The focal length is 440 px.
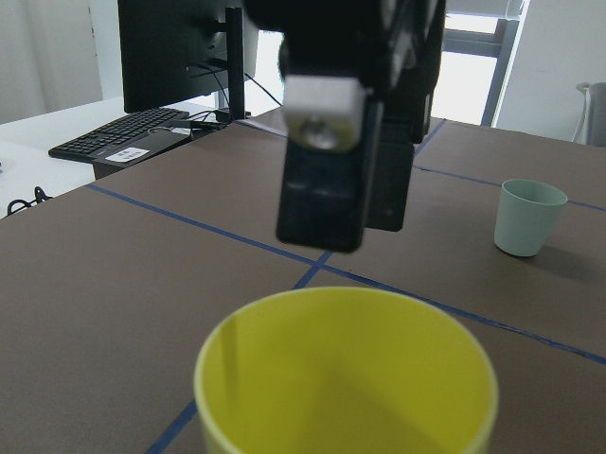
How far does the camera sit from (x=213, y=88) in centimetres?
109.0

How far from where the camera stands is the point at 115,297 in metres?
0.46

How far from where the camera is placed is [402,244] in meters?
0.59

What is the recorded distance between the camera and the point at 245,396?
14.1 cm

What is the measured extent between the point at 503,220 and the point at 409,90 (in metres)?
0.44

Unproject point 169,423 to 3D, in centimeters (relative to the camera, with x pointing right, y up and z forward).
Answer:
(-10.3, -14.9, 33.6)

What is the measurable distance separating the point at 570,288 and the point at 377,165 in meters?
0.45

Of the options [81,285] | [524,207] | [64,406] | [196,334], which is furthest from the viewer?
[524,207]

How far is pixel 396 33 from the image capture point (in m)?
0.10

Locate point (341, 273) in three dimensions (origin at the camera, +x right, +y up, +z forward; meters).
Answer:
(0.045, -0.053, 0.522)

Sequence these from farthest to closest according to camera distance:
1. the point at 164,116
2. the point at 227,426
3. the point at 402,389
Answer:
the point at 164,116
the point at 402,389
the point at 227,426

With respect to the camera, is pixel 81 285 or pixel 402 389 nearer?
pixel 402 389

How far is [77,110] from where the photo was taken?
132.1 centimetres

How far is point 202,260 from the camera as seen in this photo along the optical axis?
0.53 meters

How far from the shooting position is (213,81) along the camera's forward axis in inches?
42.48

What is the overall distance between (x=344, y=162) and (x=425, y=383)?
0.09 m

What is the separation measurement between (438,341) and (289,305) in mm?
52

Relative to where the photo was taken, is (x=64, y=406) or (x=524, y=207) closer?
(x=64, y=406)

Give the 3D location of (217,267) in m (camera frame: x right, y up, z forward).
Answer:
(-0.101, -0.045, 0.517)

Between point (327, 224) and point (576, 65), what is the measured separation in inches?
88.05

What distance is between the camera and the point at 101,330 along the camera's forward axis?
1.368 feet

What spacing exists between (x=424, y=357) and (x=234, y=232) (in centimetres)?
46.1

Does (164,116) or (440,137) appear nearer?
(440,137)
